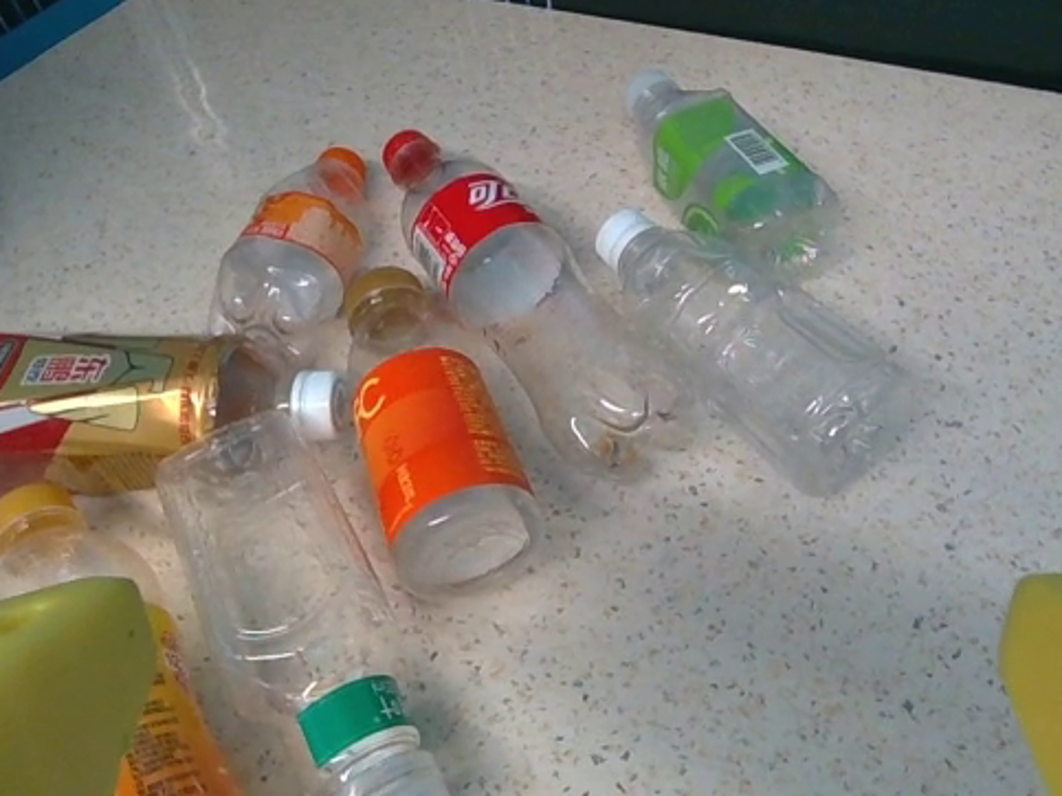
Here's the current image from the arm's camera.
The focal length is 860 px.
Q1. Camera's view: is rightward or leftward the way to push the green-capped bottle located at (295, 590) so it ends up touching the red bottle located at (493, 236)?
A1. rightward

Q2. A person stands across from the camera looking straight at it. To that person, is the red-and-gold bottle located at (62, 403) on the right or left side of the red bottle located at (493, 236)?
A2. right

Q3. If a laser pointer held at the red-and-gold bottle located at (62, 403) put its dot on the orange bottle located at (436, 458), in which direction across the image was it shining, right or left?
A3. right

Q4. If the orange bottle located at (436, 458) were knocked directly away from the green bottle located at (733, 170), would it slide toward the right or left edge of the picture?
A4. left

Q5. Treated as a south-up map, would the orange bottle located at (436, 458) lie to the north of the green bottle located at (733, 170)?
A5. yes

